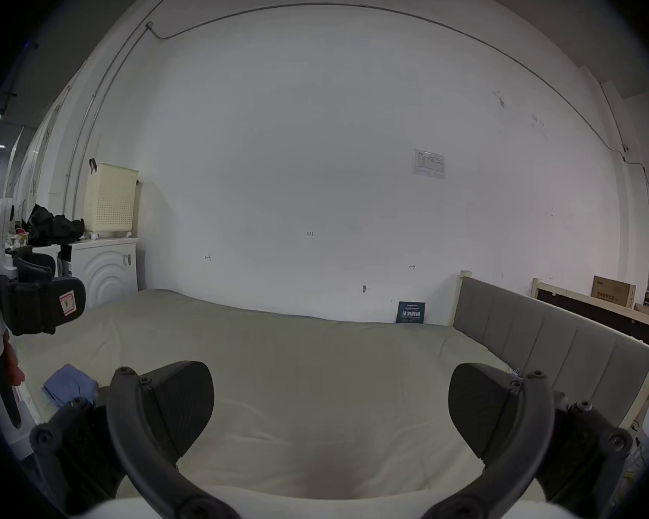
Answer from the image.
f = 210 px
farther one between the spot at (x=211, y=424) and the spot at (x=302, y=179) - the spot at (x=302, y=179)
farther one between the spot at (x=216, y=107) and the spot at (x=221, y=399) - the spot at (x=216, y=107)
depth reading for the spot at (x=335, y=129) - 1112 millimeters
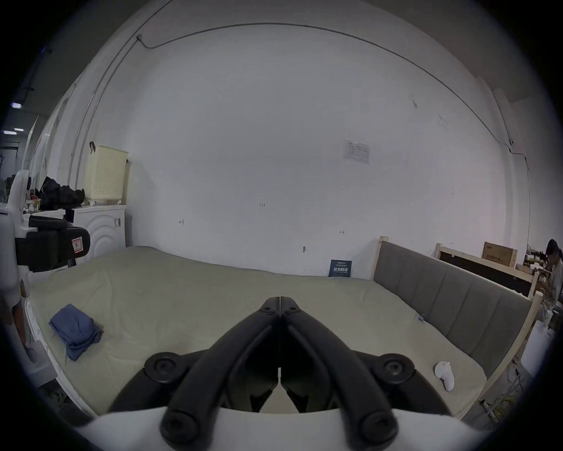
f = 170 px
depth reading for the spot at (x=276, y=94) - 1076 millimeters
